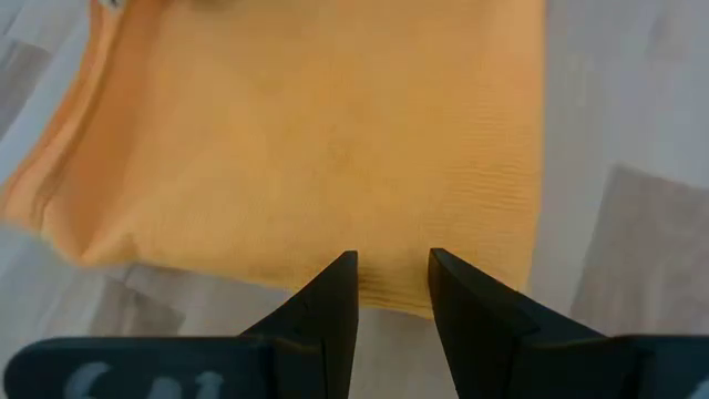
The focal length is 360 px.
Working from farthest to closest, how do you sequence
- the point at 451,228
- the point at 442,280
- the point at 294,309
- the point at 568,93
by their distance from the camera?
the point at 568,93 → the point at 451,228 → the point at 442,280 → the point at 294,309

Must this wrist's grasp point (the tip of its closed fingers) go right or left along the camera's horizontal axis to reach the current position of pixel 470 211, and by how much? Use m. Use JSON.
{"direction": "right", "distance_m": 0.028}

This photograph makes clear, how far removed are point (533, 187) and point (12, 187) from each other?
0.188 meters

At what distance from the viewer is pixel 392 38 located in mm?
142

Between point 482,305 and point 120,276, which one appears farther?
point 120,276

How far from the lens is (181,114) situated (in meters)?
0.149

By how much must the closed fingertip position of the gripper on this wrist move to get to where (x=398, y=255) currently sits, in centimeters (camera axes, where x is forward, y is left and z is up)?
(1.2, -0.4, 0.2)

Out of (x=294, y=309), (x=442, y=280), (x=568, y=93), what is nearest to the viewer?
(x=294, y=309)

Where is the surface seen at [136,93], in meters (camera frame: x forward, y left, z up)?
(0.152, 0.094, 0.047)

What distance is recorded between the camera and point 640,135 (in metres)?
0.140

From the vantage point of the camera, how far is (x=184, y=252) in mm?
132

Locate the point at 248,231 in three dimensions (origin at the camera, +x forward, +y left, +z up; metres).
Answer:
(0.130, 0.039, -0.010)

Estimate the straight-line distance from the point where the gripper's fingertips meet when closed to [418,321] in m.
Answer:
0.034

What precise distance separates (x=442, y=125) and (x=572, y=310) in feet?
0.266

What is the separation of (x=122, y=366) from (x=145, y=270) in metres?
0.133

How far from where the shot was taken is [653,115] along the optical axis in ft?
0.462

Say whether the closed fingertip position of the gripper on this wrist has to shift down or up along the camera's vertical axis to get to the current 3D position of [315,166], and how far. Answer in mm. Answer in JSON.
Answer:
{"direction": "up", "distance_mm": 33}

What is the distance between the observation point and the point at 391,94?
13.6 cm

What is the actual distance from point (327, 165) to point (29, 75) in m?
0.178

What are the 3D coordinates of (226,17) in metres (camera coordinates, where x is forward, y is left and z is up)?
(0.159, 0.058, 0.083)

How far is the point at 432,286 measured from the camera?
0.324 ft

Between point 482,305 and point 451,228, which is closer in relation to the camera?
point 482,305

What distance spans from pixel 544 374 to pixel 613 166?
0.397ft

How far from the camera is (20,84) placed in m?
0.186

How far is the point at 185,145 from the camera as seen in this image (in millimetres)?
144

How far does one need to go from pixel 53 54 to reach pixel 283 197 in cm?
16.4
